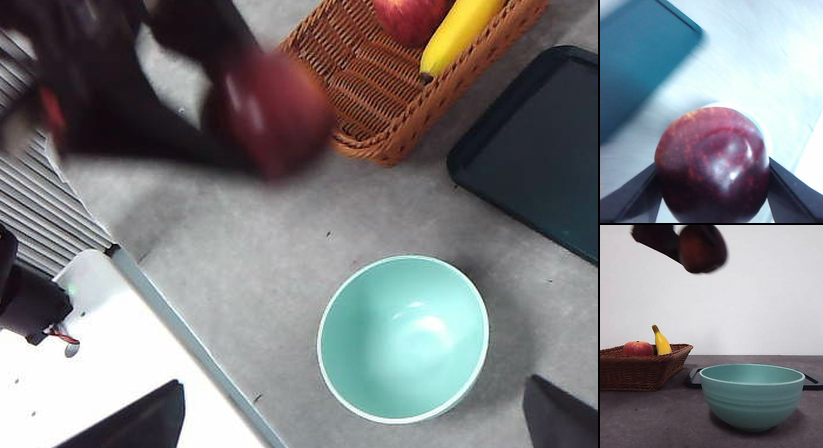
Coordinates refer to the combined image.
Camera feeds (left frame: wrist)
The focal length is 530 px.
the bowl at x=403, y=337 forward distance from tips along the gripper's axis: 10.1 inches.
the plum at x=272, y=110 forward separation from the gripper tips along the gripper's axis: 5.6 inches.
Up/down to aim the fingers at the plum at x=272, y=110 (camera frame): Up.
